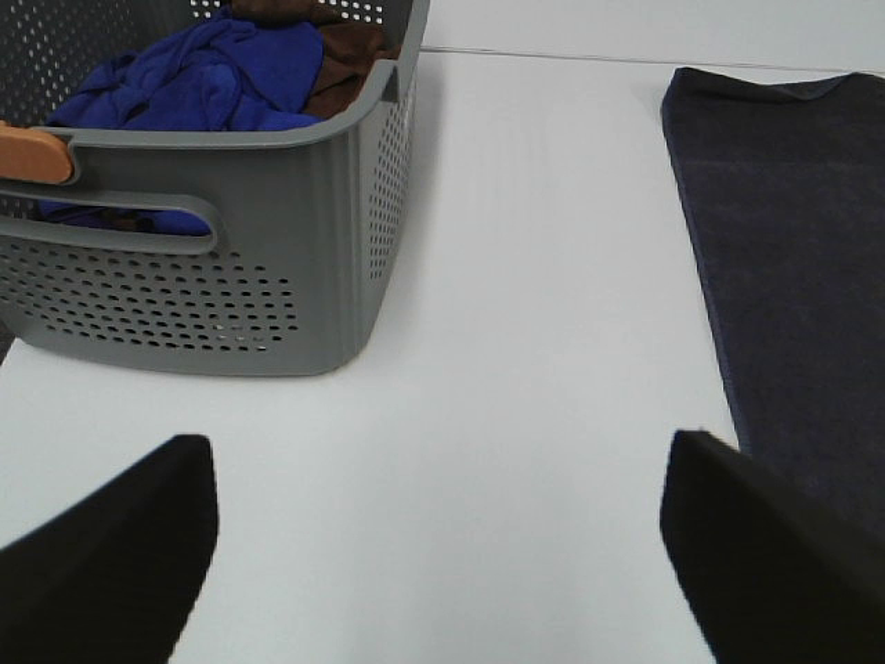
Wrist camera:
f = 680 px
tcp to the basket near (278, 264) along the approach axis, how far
I'd say 22.6 cm.
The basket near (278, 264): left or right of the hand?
That's left.
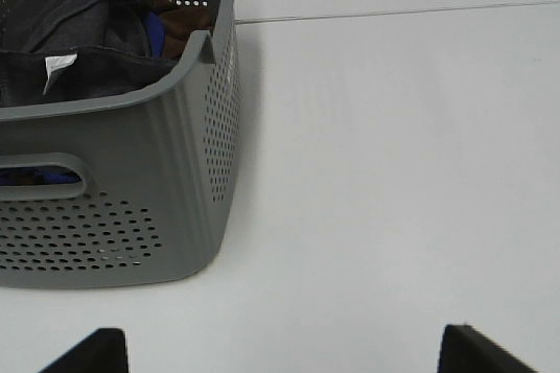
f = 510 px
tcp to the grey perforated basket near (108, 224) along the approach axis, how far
I'd say 23.2 cm.
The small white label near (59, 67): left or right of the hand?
That's left.
